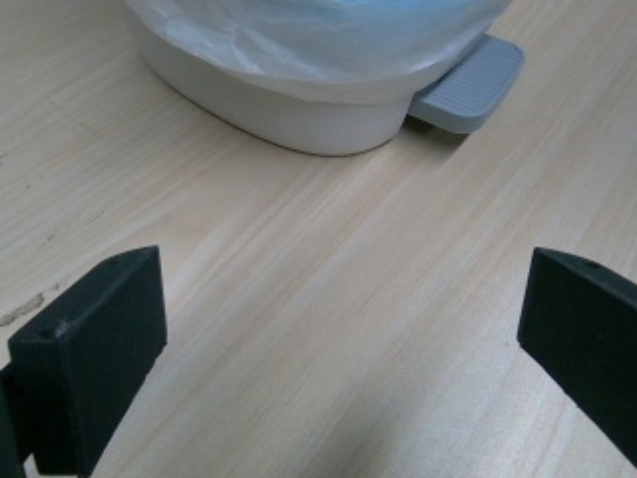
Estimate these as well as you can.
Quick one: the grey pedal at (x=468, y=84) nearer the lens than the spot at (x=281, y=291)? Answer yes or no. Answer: no
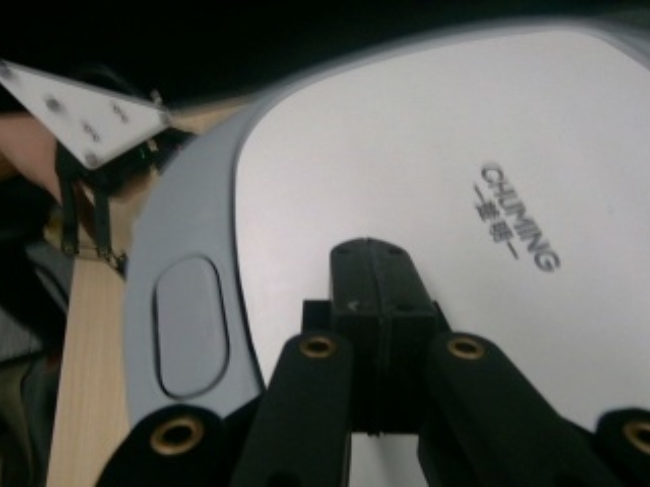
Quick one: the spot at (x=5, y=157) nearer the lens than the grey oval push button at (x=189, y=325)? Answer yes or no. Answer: no
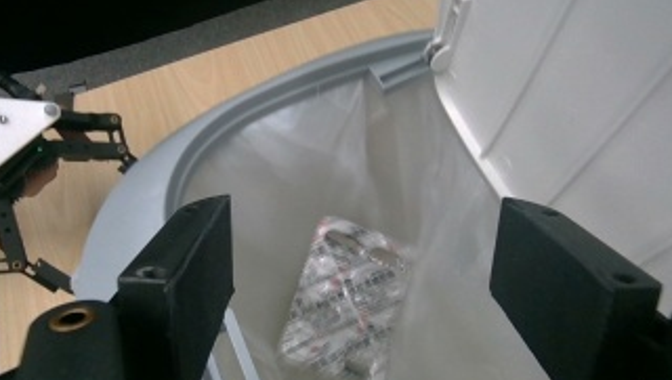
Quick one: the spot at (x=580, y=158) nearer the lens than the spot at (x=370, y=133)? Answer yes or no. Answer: yes
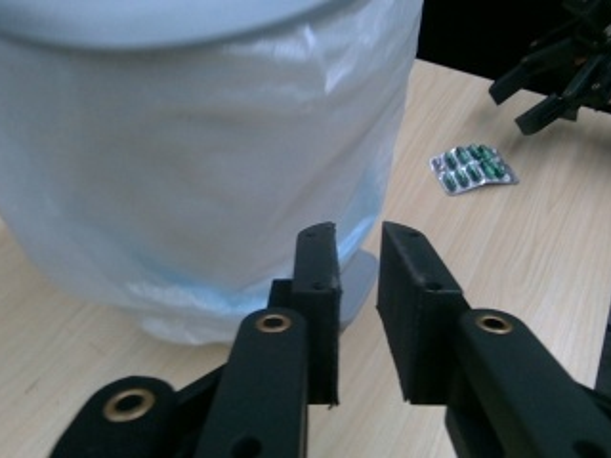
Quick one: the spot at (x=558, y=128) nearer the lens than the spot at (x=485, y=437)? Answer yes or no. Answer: no
